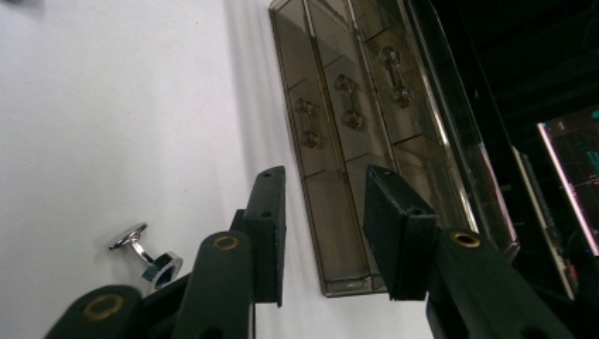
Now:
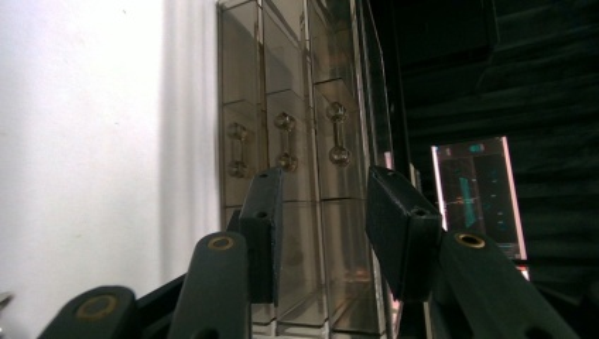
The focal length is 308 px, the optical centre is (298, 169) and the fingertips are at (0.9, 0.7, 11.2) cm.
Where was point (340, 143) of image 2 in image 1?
[399, 83]
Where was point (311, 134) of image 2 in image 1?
[373, 95]
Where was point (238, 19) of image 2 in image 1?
[288, 17]
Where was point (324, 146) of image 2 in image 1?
[384, 92]
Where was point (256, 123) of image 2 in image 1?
[319, 96]
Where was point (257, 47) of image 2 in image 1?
[310, 39]
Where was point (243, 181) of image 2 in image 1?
[316, 148]
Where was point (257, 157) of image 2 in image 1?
[325, 123]
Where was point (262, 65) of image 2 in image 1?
[315, 49]
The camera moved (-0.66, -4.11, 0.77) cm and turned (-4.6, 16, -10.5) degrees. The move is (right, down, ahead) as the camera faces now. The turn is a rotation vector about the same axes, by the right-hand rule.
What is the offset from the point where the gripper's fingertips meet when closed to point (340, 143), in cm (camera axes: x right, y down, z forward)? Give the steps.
Same point in image 1: (399, 83)
Lens distortion: small
Without the rotation = (399, 83) rotated by (4.6, -16, 10.5) degrees = (327, 73)
Disparity in y = 73 - 143 = -70 px
Pixels from centre = 73 - 169 = -96 px
Depth = (focal length * move down - pixels from centre * move ahead) / disparity = (308 * (-4.11) - (-96) * 0.77) / (-70) = (-1265.88 - (-73.92)) / (-70) = -1191.96 / (-70) = 17.0 cm
Right of the camera = (x - centre x) * depth / focal length = (340 - 298) * 17.0 / 308 = 2.3 cm
Down from the camera = (y - centre y) * depth / focal length = (143 - 169) * 17.0 / 308 = -1.4 cm
Offset = (right, down, depth) - fingertips = (2.3, -1.4, 17.0) - (0.9, 0.7, 11.2) = (1.4, -2.1, 5.8) cm
Between the fingers? no
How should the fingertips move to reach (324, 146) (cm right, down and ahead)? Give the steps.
Same point in image 1: (384, 92)
Lens distortion: small
Without the rotation = (384, 92) rotated by (4.6, -16, 10.5) degrees = (312, 78)
Disparity in y = 78 - 146 = -68 px
Pixels from centre = 78 - 169 = -91 px
Depth = (focal length * move down - pixels from centre * move ahead) / disparity = (308 * (-4.11) - (-91) * 0.77) / (-68) = (-1265.88 - (-70.07)) / (-68) = -1195.81 / (-68) = 17.6 cm
Right of the camera = (x - centre x) * depth / focal length = (324 - 298) * 17.6 / 308 = 1.5 cm
Down from the camera = (y - centre y) * depth / focal length = (146 - 169) * 17.6 / 308 = -1.3 cm
Offset = (right, down, depth) - fingertips = (1.5, -1.3, 17.6) - (0.9, 0.7, 11.2) = (0.6, -2.0, 6.4) cm
Between the fingers? no
